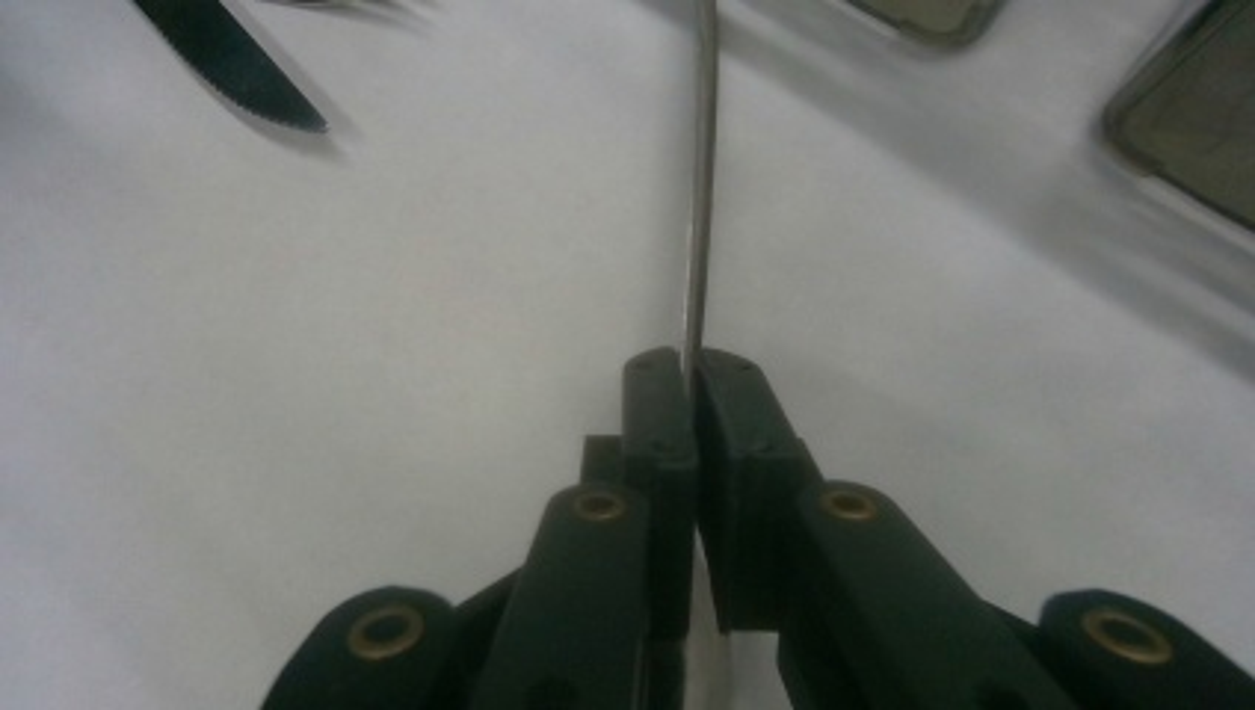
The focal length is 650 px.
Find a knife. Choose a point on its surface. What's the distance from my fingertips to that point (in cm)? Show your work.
Where the fingertips would meet: pixel (677, 393), depth ~ 11.2 cm
Knife: pixel (193, 28), depth ~ 15.1 cm
Ahead = object depth - fingertip depth = 15.1 - 11.2 = 3.9 cm
Right of the fingertips ~ -11.1 cm
Down from the fingertips ~ -8.4 cm
Straight-line distance = sqrt(ahead**2 + right**2 + down**2) = sqrt(3.9**2 + (-11.1)**2 + (-8.4)**2) = 14.5 cm
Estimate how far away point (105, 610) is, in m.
0.122
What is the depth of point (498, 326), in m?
0.130
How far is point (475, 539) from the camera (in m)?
0.120
